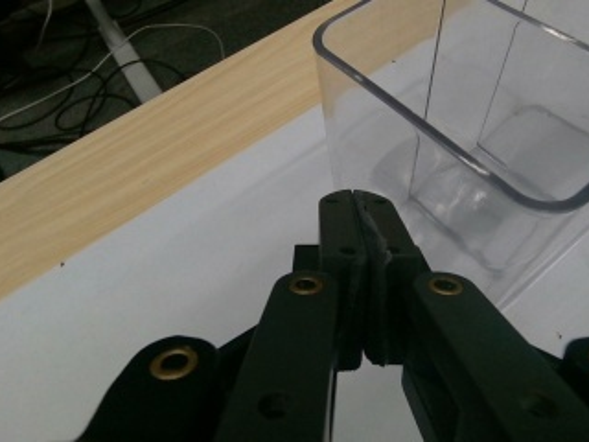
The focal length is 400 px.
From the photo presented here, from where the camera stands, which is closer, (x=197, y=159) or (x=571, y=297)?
(x=571, y=297)

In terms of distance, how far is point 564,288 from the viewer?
14.9 cm

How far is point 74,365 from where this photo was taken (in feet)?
0.549

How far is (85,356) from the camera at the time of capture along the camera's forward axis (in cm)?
16.9

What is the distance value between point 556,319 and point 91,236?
0.744 ft

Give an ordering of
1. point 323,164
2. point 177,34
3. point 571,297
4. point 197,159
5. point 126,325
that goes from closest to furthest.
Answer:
point 571,297, point 126,325, point 323,164, point 197,159, point 177,34

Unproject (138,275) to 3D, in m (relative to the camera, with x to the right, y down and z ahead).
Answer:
(-0.069, 0.024, 0.185)

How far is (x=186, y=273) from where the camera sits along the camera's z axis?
181 millimetres

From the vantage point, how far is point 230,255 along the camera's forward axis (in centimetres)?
18.2

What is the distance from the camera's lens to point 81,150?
0.261 metres

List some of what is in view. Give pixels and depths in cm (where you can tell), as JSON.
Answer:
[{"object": "white sheet", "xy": [162, 277], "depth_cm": 18.2}, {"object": "bare wooden strip", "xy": [120, 175], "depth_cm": 24.4}, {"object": "clear divided box", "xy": [525, 120]}]

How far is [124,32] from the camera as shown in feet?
4.643

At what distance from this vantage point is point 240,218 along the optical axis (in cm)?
19.2

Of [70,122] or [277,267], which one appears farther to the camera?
[70,122]

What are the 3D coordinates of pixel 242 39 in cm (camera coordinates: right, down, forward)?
(-16.8, -58.8, 130.8)

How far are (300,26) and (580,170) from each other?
209mm

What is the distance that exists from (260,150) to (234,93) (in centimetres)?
7.3
